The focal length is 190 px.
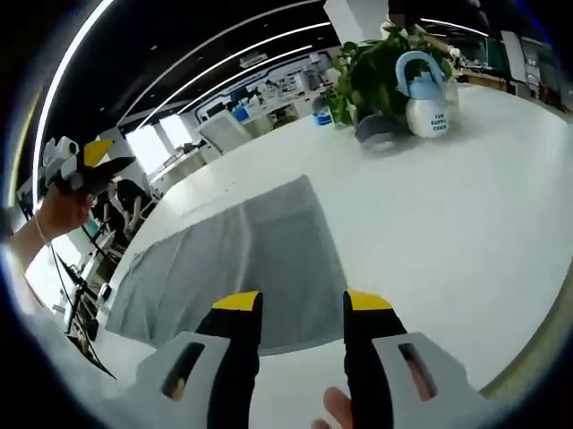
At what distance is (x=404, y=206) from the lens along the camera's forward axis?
0.242 m

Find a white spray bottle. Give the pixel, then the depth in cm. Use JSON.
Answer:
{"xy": [421, 98], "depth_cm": 29.1}

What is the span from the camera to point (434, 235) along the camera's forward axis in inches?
7.29

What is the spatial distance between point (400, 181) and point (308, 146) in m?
0.354

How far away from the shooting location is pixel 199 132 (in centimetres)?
123.7

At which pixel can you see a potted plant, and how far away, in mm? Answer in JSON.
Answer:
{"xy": [376, 71], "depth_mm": 315}

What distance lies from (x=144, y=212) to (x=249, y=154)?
1918mm

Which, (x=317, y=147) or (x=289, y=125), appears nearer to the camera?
(x=317, y=147)

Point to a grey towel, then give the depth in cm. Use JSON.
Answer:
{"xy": [235, 265], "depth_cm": 28.3}

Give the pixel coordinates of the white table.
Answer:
(466, 223)

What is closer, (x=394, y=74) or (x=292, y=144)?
(x=394, y=74)

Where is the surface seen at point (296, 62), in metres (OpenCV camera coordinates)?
(-0.009, -4.949, 4.986)

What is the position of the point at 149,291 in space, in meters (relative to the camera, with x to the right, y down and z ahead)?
(-0.343, 0.194, 0.310)

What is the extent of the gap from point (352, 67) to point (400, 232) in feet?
1.347

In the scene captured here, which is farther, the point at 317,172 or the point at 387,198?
the point at 317,172

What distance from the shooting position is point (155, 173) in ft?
13.865

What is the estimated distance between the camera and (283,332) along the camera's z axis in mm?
172

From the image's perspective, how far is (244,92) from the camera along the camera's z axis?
5.309 meters

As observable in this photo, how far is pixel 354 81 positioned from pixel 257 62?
255.46 inches

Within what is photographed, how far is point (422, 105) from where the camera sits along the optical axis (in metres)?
0.296

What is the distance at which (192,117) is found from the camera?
18.531 feet
